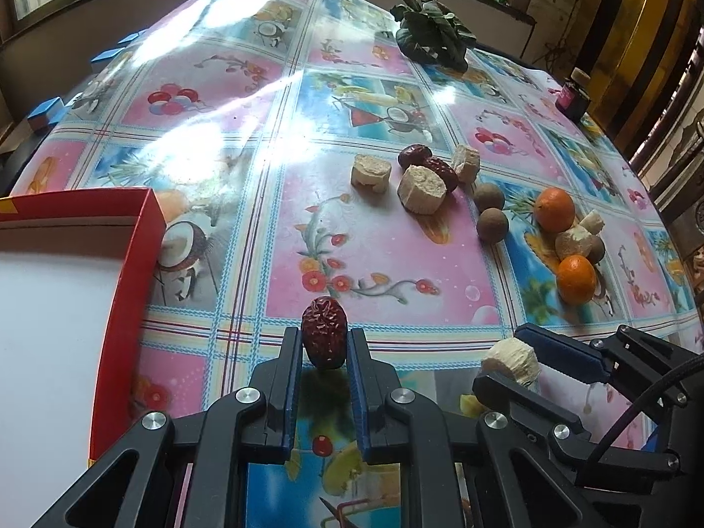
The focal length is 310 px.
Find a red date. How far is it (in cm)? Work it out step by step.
Location: (324, 339)
Endpoints: (324, 296), (324, 370)
Apparent size = 370 - 296 = 74 px
True size ≈ 3.0 cm
Depth = focal length × true size / apparent size = 310 × 3.0 / 74 = 12.6 cm
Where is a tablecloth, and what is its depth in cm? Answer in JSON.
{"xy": [376, 239], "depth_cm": 17.1}
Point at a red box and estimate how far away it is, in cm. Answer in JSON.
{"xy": [127, 289], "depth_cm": 11.0}
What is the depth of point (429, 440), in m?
0.062
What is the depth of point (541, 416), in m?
0.086
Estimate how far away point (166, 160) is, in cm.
19.2
